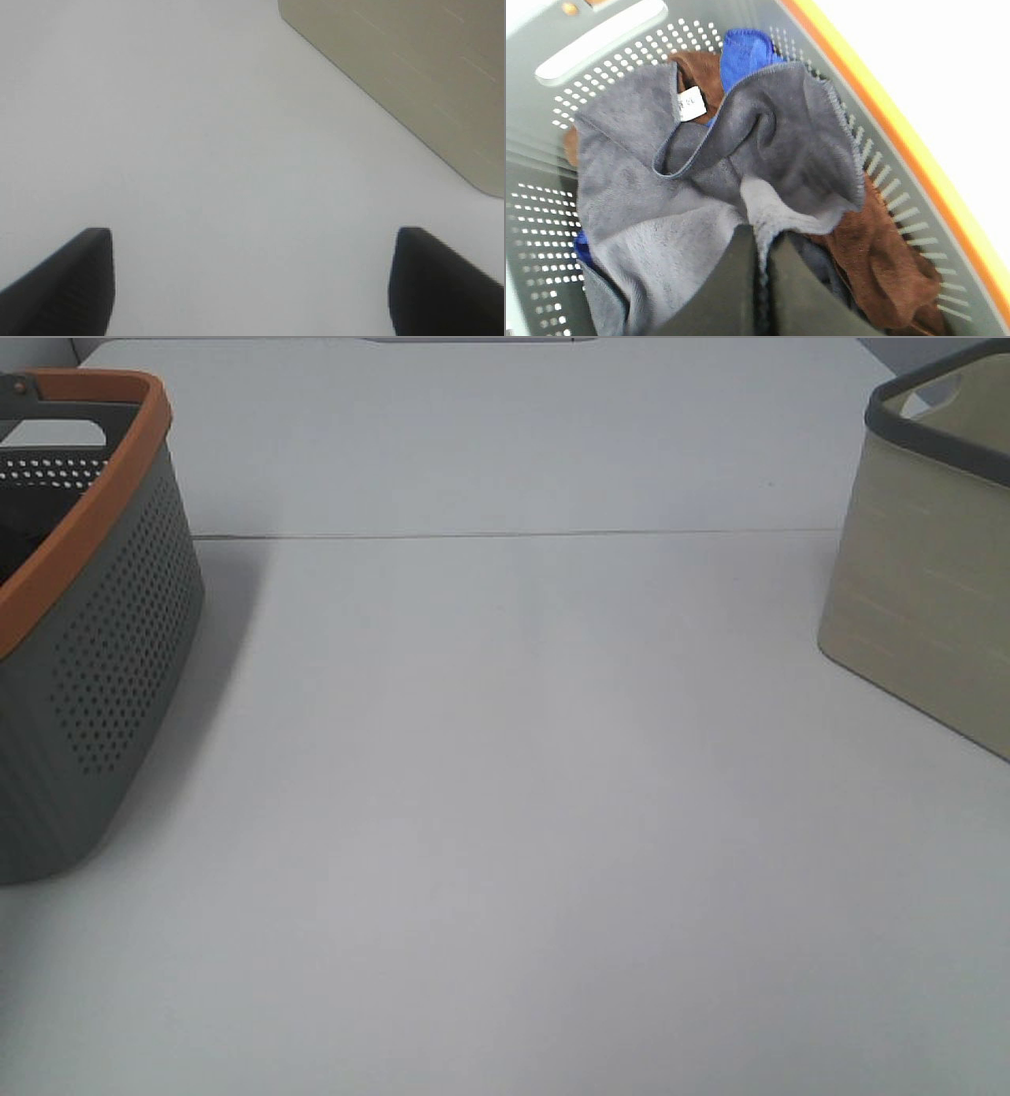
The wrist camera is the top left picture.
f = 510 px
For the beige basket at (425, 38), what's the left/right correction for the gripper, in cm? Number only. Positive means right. 13.2
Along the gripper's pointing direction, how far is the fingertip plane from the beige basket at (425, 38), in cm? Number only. 26.9
